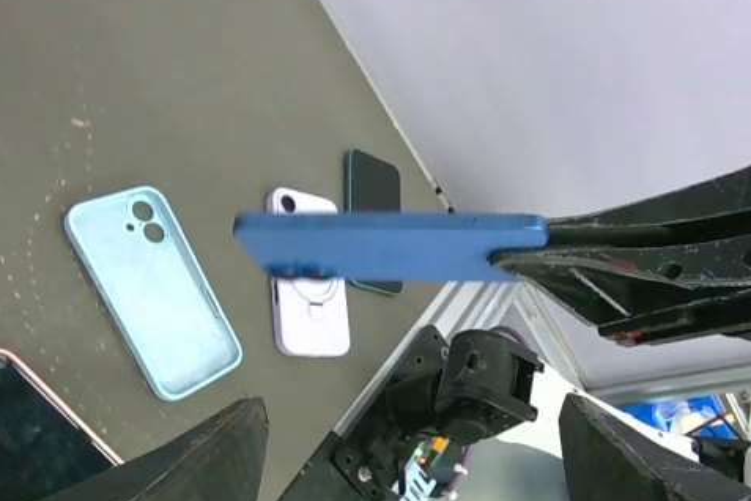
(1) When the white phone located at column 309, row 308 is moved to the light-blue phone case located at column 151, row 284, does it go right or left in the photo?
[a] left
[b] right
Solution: [a]
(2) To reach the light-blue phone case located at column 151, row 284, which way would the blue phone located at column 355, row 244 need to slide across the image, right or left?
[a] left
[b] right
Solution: [a]
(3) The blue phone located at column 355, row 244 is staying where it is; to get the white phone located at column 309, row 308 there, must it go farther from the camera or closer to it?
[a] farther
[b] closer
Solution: [b]
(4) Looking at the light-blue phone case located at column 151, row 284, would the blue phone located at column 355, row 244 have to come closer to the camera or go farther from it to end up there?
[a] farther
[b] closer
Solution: [a]
